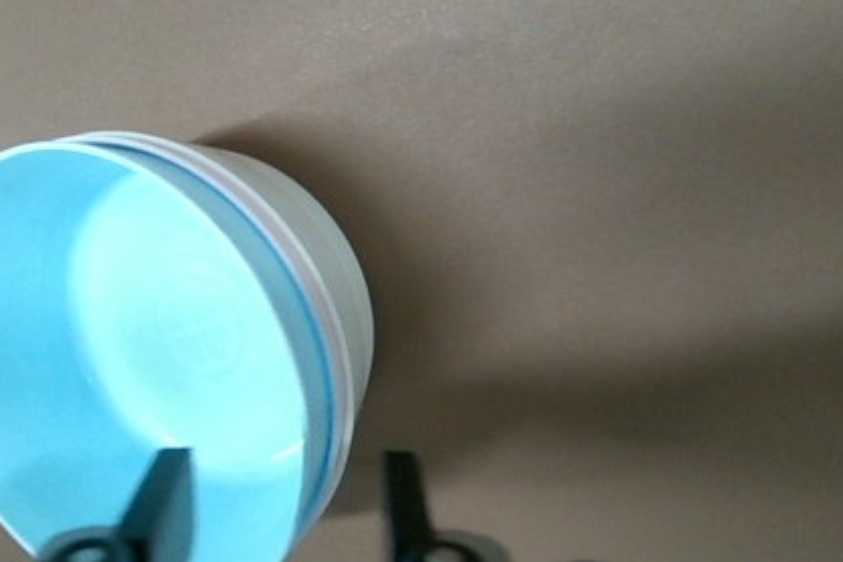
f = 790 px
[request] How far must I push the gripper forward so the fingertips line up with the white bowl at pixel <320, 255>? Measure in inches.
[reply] ~1.2 in
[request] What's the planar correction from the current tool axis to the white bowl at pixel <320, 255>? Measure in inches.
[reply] Right 0.2 in and up 1.8 in
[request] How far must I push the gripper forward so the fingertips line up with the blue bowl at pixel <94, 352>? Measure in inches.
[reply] ~3.1 in
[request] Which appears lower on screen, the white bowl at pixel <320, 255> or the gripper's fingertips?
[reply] The gripper's fingertips
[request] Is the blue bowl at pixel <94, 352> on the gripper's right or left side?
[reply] Left
